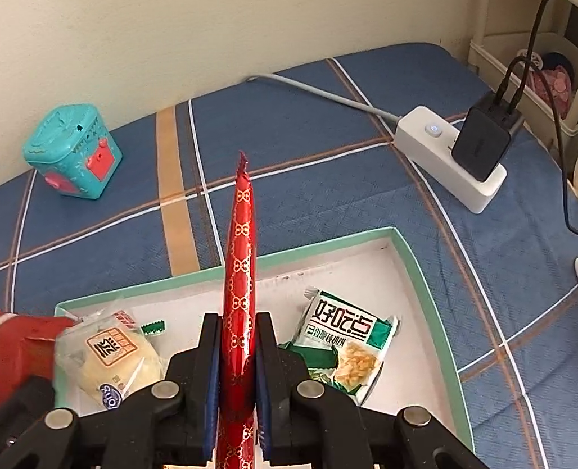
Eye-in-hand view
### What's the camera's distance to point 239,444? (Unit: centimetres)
8.6 centimetres

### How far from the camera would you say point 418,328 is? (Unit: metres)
0.242 metres

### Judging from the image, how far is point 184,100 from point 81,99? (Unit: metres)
0.133 metres

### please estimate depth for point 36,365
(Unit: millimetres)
111 millimetres

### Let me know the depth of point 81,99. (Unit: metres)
0.342 metres

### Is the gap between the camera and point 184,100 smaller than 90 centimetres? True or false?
true

